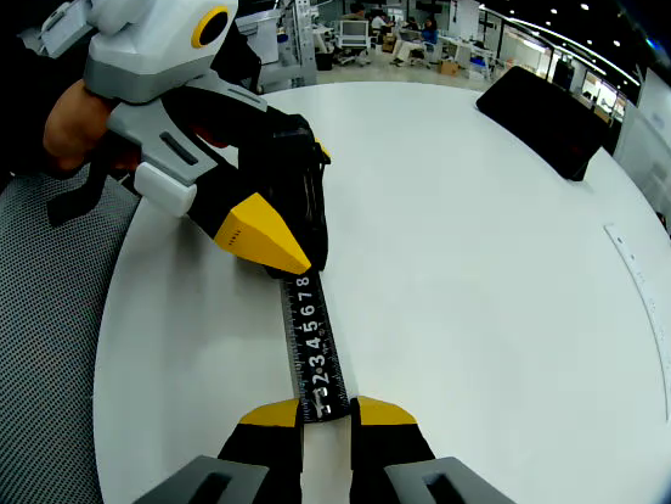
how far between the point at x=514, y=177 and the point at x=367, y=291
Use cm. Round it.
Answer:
approximately 24 centimetres
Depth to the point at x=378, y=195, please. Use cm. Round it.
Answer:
approximately 22 centimetres
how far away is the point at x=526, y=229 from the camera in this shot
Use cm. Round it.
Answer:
approximately 19 centimetres
